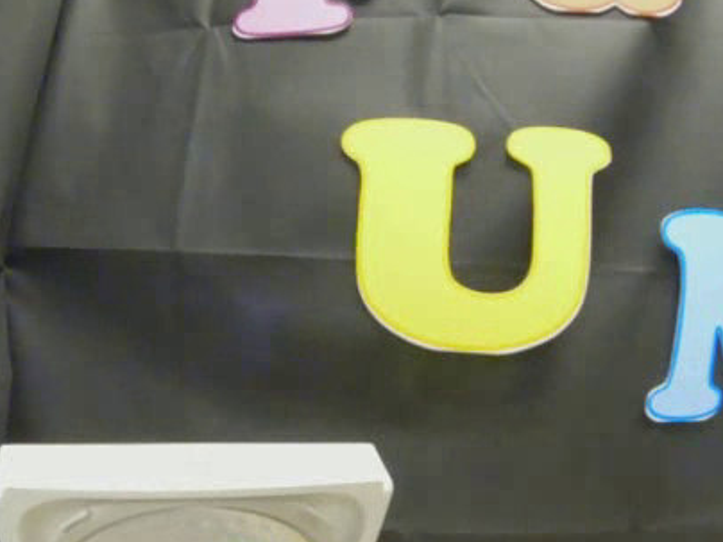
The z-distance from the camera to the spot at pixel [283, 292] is 767 millimeters.
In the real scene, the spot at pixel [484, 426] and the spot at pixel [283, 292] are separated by 340 millimeters, point to point.
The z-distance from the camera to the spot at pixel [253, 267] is 777 millimeters.
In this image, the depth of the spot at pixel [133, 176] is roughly 825 millimeters.
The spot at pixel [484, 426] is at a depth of 721 millimeters.
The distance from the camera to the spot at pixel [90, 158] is 838 millimeters.
